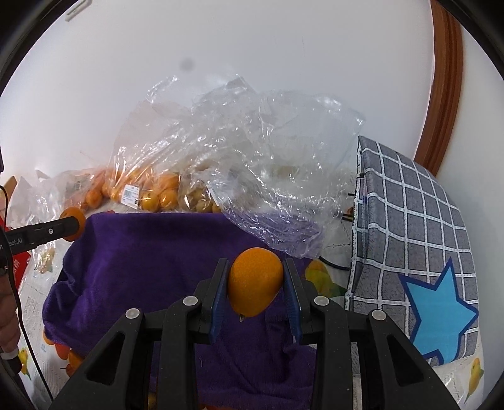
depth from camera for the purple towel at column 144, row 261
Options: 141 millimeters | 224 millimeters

224 millimeters

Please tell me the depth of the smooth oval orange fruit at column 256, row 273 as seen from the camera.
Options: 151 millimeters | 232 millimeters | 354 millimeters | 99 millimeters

99 millimeters

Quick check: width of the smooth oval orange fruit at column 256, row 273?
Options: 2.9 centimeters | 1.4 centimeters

2.9 centimeters

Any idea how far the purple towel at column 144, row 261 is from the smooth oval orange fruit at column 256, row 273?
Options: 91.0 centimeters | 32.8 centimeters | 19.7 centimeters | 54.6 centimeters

19.7 centimeters

